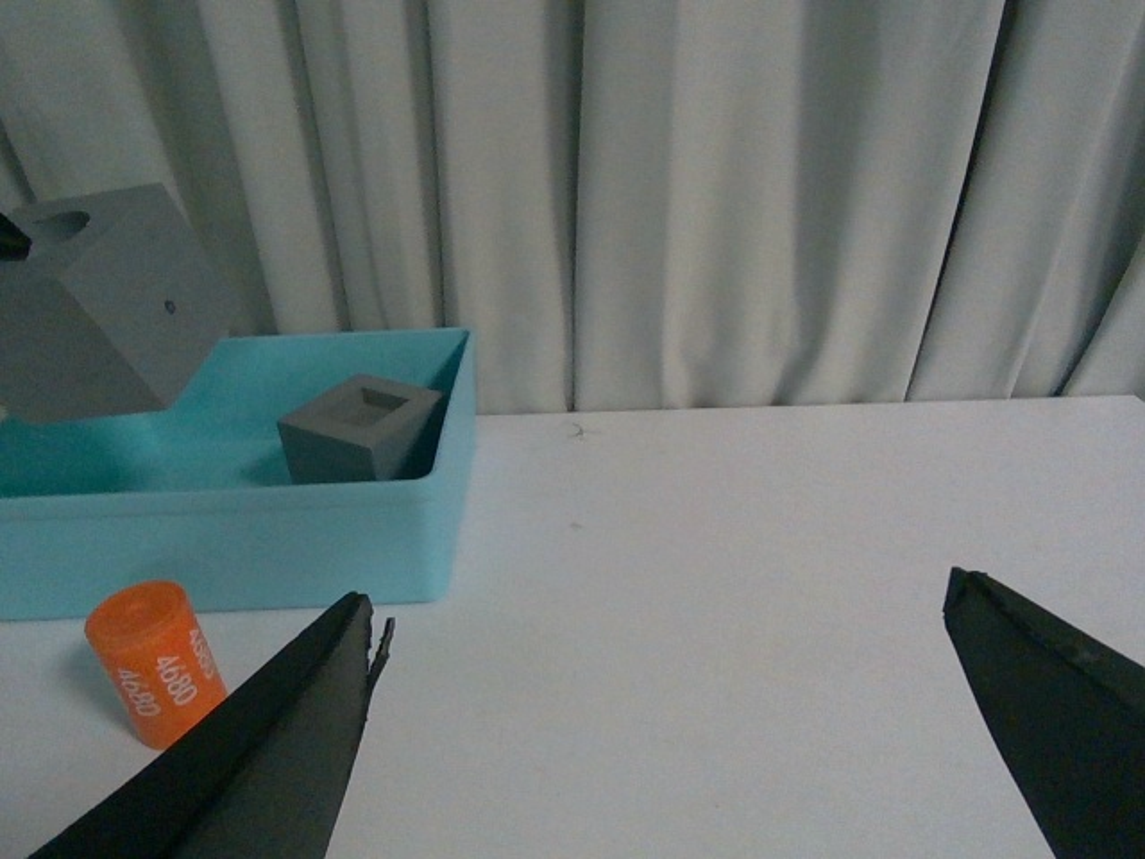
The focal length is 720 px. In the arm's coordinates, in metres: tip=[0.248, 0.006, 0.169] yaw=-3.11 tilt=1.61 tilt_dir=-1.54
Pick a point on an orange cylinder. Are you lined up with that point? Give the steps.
Orange cylinder: pixel (145, 634)
Going straight down, the gripper lands: below the image
Offset right in the image ≈ -0.223 m
Offset up in the image ≈ 0.183 m
Image right, in the arm's axes = (cos(yaw), sin(yaw)) = (cos(-3.11), sin(-3.11)) = (-1.000, -0.032)
Image up, in the arm's axes = (-sin(yaw), cos(yaw)) = (0.032, -1.000)
Move = offset right × image right + offset up × image up = -0.223 × (-1.000, -0.032) + 0.183 × (0.032, -1.000) = (0.229, -0.176) m
New position = tip + move = (0.248, 0.006) + (0.229, -0.176) = (0.477, -0.170) m
Length of the move = √(0.229² + (-0.176)²) = 0.289 m
Lined up (within 0.02 m)? 0.289 ≥ 0.02, so no
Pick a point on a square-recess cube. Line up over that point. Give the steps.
Square-recess cube: pixel (360, 430)
Going straight down, the gripper lands: below the image
Offset right in the image ≈ -0.162 m
Offset up in the image ≈ 0.367 m
Image right, in the arm's axes = (cos(yaw), sin(yaw)) = (cos(-3.11), sin(-3.11)) = (-1.000, -0.032)
Image up, in the arm's axes = (-sin(yaw), cos(yaw)) = (0.032, -1.000)
Move = offset right × image right + offset up × image up = -0.162 × (-1.000, -0.032) + 0.367 × (0.032, -1.000) = (0.174, -0.362) m
New position = tip + move = (0.248, 0.006) + (0.174, -0.362) = (0.422, -0.356) m
Length of the move = √(0.174² + (-0.362)²) = 0.402 m
Lined up before moving (within 0.02 m)? 0.402 ≥ 0.02, so no
